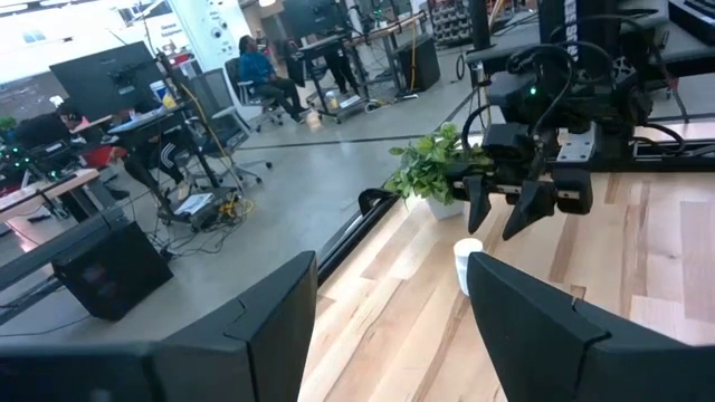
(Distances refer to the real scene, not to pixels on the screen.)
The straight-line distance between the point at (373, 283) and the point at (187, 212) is 8.9 ft.
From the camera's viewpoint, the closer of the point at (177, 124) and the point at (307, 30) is the point at (177, 124).
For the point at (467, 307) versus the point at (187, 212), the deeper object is the point at (187, 212).
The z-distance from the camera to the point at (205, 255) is 8.6 ft.
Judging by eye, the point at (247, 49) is 12.3 ft from the camera.
